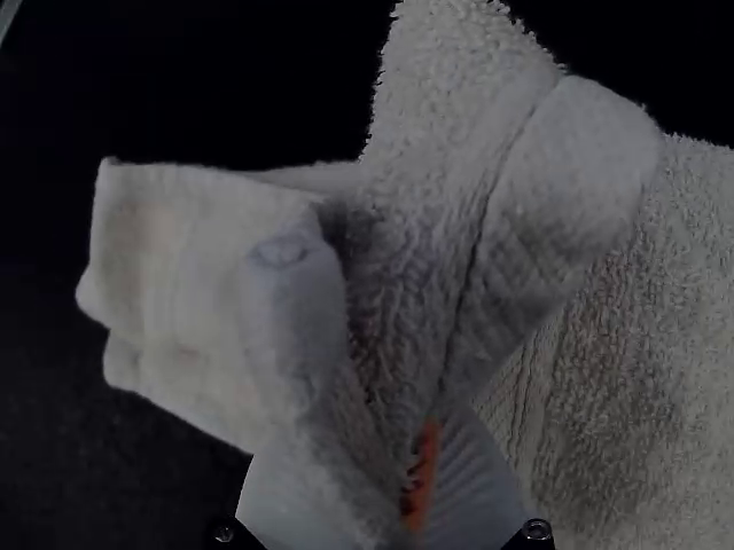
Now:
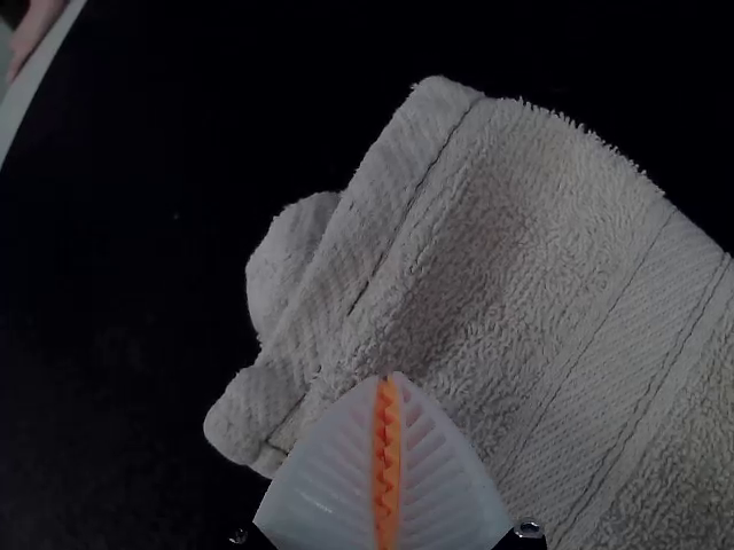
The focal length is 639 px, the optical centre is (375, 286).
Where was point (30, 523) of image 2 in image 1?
out of view
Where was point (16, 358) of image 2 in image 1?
out of view
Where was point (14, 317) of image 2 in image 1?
out of view
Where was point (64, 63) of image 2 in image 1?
out of view
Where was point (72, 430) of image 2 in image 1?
out of view
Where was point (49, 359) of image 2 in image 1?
out of view
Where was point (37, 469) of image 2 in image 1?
out of view
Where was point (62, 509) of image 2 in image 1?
out of view
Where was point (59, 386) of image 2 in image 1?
out of view
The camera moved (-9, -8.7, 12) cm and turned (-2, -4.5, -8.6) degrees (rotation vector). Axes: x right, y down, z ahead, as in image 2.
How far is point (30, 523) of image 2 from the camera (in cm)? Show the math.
Match in image 1: out of view, so can't triangulate
Estimated depth: about 27.4 cm
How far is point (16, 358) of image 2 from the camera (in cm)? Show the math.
Match in image 1: out of view, so can't triangulate
Estimated depth: about 32.6 cm
